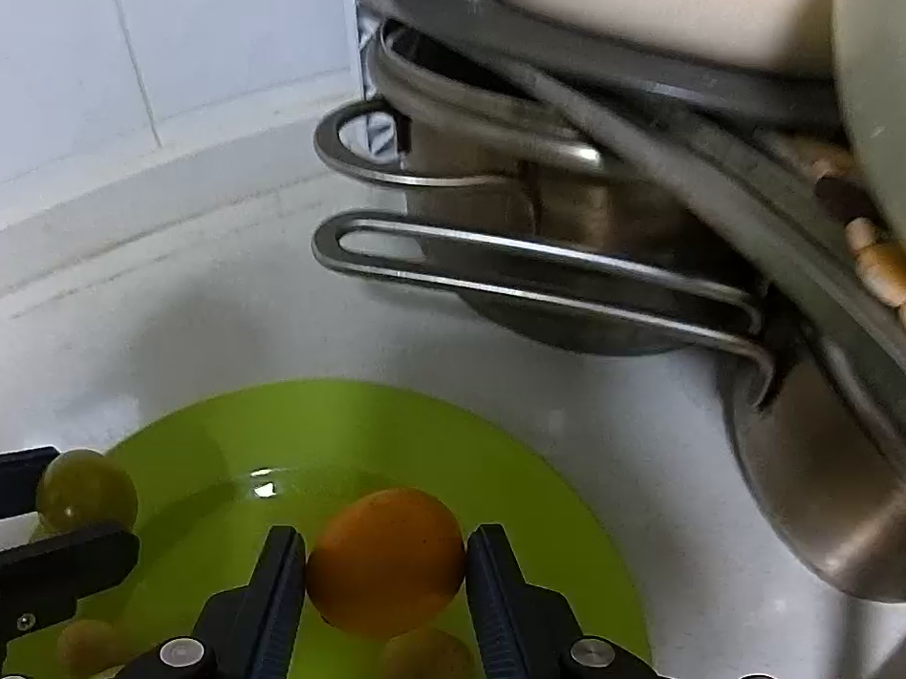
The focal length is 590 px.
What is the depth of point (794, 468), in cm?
17.0
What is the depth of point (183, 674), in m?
0.071
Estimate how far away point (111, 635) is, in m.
0.159
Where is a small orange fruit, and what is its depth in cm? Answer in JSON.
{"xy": [389, 560], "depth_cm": 11.3}
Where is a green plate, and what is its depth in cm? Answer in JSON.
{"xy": [289, 452], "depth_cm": 21.7}
